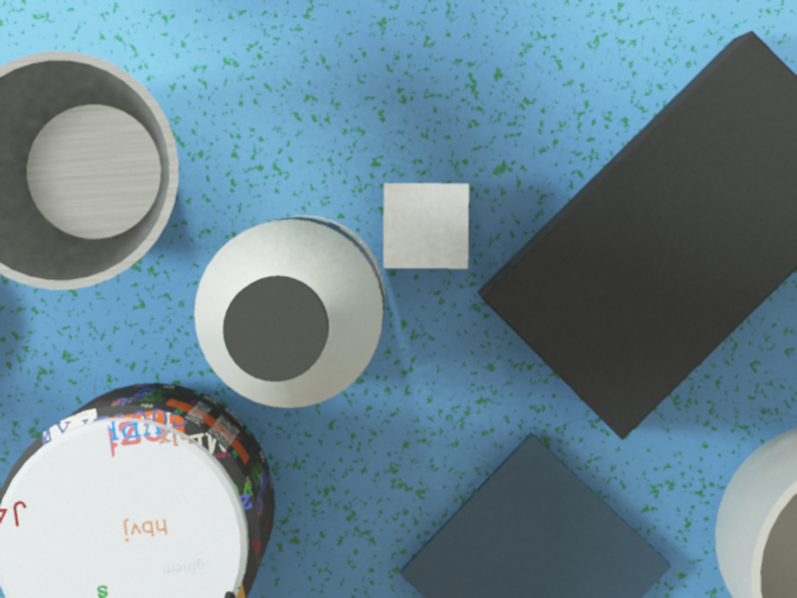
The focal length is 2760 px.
Report the depth value at the box @ (665, 240). [centimetres] Reply in plain English.
The camera is 96.1 centimetres from the box @ (665, 240).

Report the depth value at the tile @ (535, 539). [centimetres] Reply in plain English.
The camera is 101.2 centimetres from the tile @ (535, 539).

Report the depth value at the cup @ (80, 169). [centimetres] Reply in plain English.
The camera is 101.3 centimetres from the cup @ (80, 169).

Report the depth value at the cube @ (425, 225). [centimetres] Reply in plain English.
The camera is 98.7 centimetres from the cube @ (425, 225).

Report the depth value at point (17, 0). [centimetres] Reply in plain English.
The camera is 101.4 centimetres from point (17, 0).

Report the depth value at point (714, 81). [centimetres] Reply in plain English.
The camera is 95.9 centimetres from point (714, 81).

